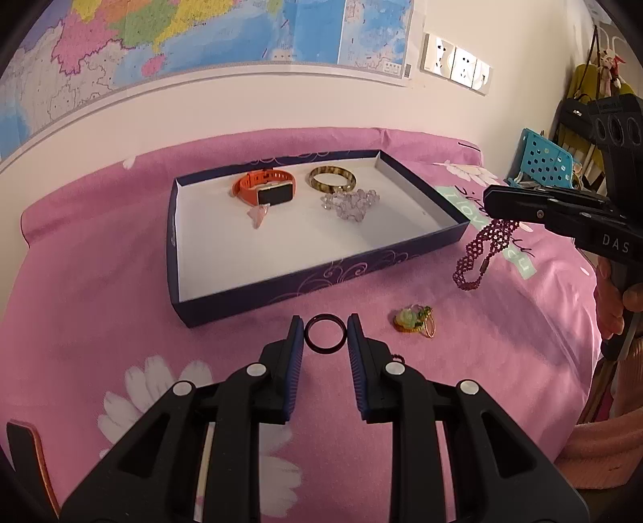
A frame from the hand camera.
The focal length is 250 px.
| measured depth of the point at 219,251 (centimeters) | 21.2 |
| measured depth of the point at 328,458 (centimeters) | 11.0 |
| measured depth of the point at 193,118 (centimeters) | 28.1 |
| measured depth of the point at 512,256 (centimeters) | 25.9 |
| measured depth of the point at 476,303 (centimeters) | 20.2 |
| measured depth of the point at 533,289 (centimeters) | 22.1 |
